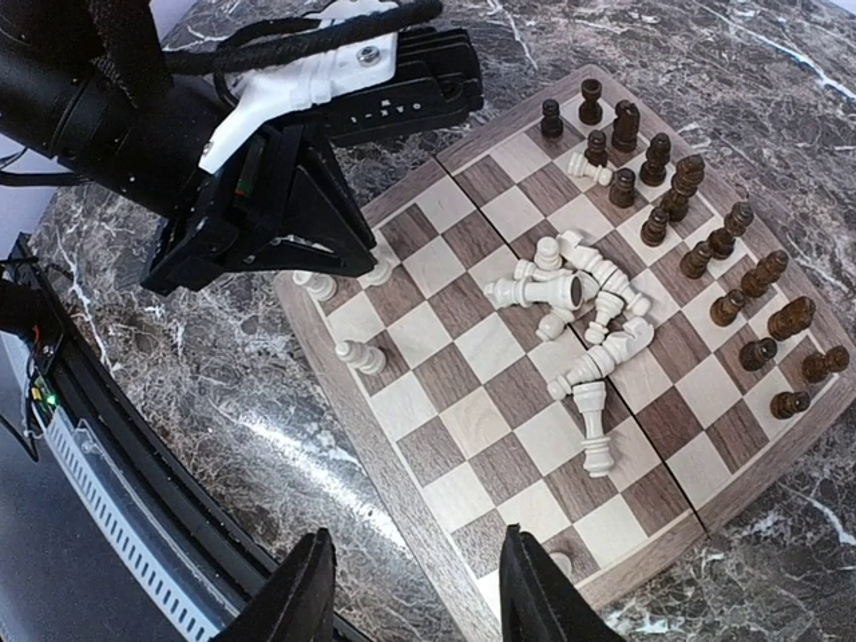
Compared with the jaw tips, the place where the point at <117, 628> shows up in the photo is lower.
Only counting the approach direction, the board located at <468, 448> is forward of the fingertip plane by 128 millimetres.
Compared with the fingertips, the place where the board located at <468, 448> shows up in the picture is higher.
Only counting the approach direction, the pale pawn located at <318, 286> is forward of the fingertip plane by 204 millimetres.
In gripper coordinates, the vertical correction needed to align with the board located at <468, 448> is 81 millimetres down.
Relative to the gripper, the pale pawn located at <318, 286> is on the left.
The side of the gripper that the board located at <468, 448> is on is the right.
